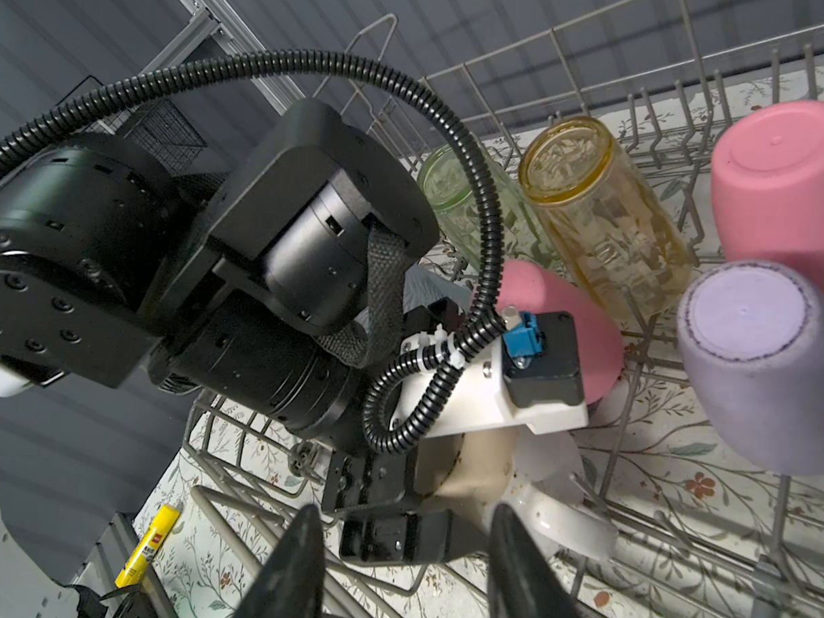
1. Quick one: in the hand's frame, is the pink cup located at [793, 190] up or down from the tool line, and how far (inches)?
up by 0.7 in
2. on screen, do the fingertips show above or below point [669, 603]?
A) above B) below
A
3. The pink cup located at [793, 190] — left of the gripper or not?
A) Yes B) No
B
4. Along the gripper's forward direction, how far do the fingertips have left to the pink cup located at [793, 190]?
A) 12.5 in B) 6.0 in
B
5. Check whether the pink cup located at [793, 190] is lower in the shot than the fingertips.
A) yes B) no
B
